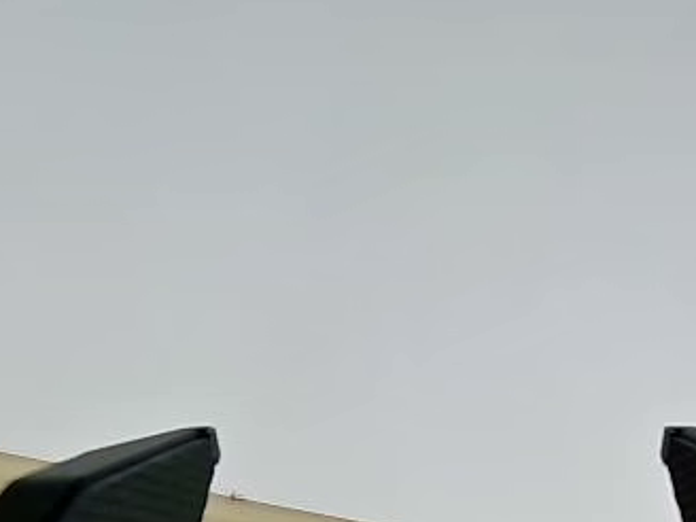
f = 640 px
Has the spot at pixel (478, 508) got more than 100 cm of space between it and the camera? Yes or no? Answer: no
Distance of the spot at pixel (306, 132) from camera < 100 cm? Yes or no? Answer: yes
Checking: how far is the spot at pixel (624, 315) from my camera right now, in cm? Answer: 59.0 cm
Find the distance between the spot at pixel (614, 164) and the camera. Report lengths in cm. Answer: 59.8 cm
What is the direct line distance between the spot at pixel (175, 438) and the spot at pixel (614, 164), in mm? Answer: 585 mm
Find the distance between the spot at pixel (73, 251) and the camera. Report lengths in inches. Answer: 27.5 in
